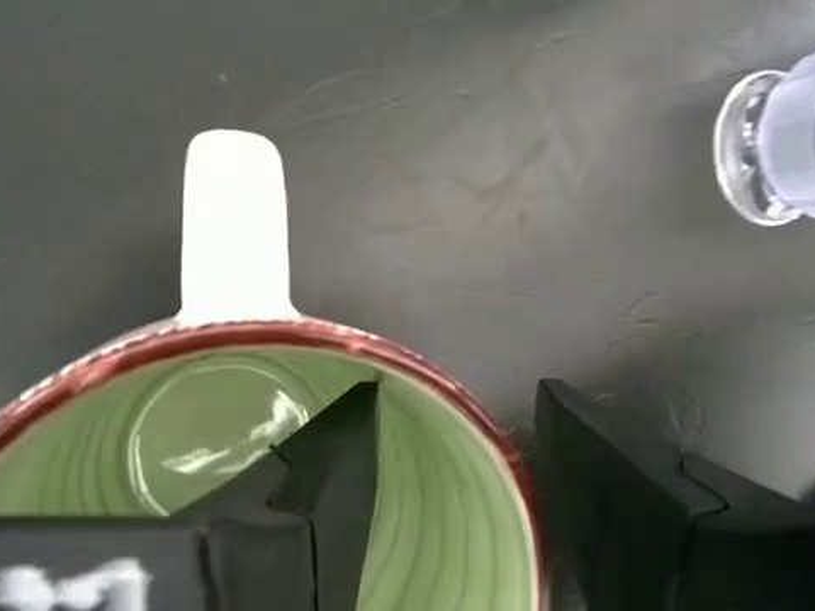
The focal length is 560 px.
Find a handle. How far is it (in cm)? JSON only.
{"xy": [240, 160], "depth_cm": 16.8}
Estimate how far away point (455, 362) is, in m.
0.20
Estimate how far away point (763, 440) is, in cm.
25.5
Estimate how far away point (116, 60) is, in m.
0.16
